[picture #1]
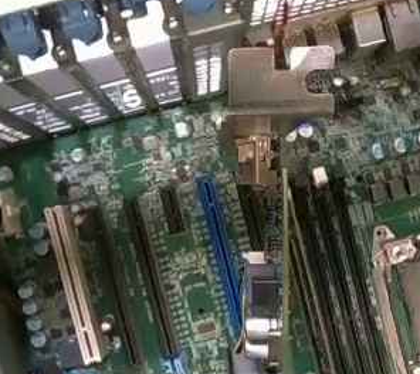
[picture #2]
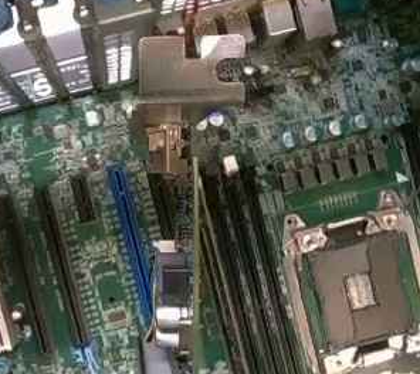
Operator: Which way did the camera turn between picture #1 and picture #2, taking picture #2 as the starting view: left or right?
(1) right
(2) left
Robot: 2
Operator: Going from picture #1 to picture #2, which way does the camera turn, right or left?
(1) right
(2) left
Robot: 1
